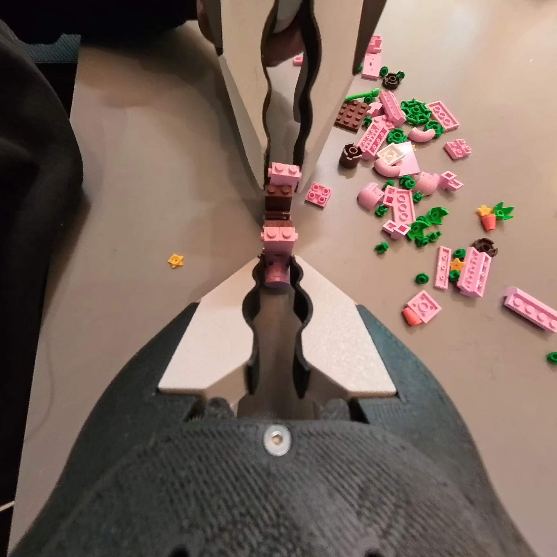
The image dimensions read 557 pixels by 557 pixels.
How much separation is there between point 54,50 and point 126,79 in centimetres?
9.8

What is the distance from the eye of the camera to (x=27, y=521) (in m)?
0.116

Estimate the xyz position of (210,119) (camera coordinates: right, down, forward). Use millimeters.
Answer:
(-59, -137, 202)

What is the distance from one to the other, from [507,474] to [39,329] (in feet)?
0.933

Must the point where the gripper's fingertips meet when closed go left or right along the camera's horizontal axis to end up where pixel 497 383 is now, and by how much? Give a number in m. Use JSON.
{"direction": "right", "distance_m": 0.136}

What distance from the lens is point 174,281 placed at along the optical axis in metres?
0.157

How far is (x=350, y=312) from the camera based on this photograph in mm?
90

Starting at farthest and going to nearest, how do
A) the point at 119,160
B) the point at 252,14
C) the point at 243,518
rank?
the point at 119,160 > the point at 252,14 > the point at 243,518

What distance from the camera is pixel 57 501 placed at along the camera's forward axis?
45mm

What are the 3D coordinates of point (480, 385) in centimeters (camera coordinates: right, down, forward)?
(12.4, 6.6, 14.4)

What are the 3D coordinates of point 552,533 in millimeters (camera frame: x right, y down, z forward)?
(143, 133, 122)

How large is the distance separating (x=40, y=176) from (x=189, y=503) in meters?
0.193

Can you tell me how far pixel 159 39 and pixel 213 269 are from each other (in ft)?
0.827

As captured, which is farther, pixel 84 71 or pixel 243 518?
pixel 84 71

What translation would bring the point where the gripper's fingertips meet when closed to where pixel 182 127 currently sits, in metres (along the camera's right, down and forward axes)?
(-0.081, -0.113, 0.045)

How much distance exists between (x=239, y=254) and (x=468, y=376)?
0.166 m

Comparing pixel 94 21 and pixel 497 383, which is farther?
pixel 94 21

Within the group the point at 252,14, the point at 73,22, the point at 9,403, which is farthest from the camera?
the point at 73,22

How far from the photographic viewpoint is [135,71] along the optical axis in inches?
8.50

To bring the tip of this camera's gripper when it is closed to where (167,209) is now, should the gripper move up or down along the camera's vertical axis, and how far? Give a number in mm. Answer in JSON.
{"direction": "up", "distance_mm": 37}

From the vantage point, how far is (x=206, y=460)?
0.153 ft

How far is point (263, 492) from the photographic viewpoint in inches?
1.68

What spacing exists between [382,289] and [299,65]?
0.758ft

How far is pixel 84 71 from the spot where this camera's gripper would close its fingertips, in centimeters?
25.6

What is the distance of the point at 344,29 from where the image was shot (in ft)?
0.369

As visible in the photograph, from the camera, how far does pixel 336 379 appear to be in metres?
0.066

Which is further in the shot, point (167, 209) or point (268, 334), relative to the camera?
point (167, 209)
